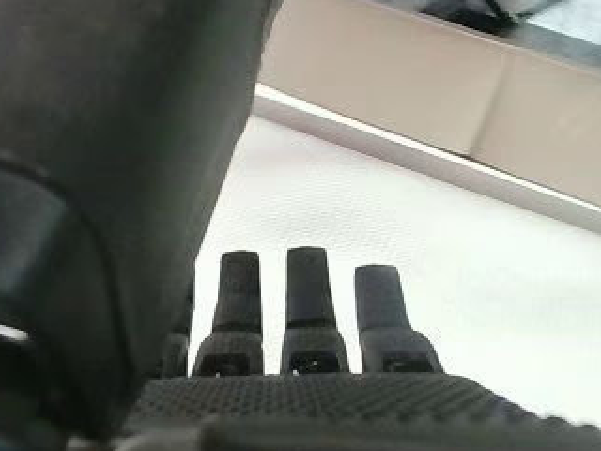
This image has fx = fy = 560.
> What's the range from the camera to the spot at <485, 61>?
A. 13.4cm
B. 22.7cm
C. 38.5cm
C
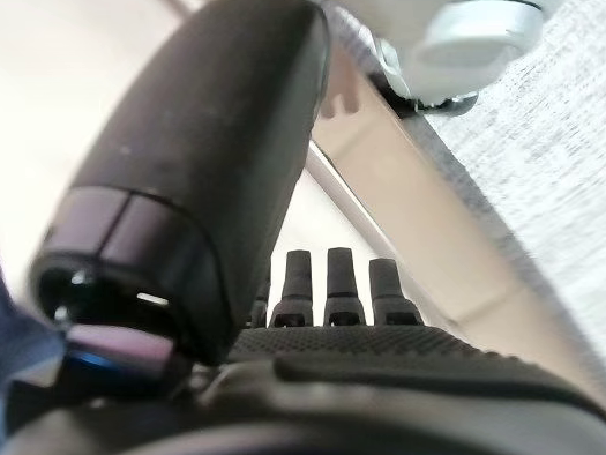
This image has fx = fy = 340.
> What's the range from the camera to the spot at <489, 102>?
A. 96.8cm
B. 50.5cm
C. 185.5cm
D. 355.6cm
B
